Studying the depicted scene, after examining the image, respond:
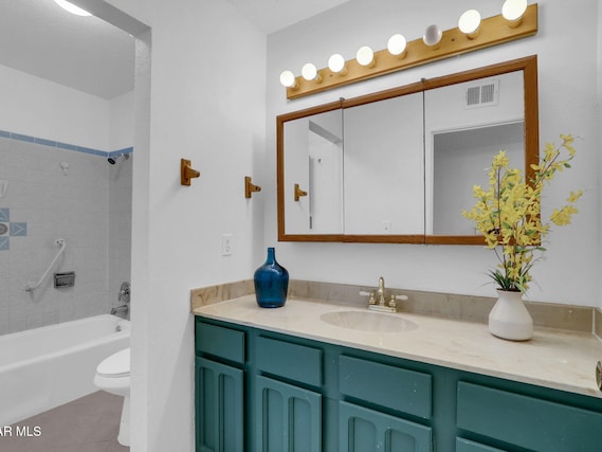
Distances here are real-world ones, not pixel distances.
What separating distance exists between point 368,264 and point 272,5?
4.86 ft

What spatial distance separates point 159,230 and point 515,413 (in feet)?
4.46

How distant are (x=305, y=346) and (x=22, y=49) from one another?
2.83 m

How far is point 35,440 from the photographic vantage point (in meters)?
1.85

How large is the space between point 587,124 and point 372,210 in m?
0.87

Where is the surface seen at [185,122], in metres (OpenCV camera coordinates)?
(-0.53, -0.48, 1.47)

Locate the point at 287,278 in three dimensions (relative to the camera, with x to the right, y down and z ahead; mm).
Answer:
(-68, 266, 1593)

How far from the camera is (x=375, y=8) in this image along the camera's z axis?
1.60 metres

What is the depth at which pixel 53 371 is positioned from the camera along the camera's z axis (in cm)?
221

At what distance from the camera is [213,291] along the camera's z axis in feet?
5.22

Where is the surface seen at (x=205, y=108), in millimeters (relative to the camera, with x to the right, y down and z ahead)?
(-469, -581, 1569)

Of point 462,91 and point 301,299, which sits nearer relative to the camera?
point 462,91

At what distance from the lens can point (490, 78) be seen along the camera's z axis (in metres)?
1.30

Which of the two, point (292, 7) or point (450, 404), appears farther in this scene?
point (292, 7)

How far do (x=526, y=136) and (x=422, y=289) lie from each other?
756 millimetres

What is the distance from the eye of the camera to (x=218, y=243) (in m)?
1.64

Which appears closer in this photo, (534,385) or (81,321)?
(534,385)

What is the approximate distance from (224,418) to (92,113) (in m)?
3.03

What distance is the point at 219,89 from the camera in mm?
1649

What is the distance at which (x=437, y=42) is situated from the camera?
1393 mm

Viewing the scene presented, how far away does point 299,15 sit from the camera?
1.78 metres

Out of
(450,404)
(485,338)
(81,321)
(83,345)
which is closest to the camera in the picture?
(450,404)

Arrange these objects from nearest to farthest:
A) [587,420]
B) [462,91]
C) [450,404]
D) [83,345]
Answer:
[587,420] → [450,404] → [462,91] → [83,345]
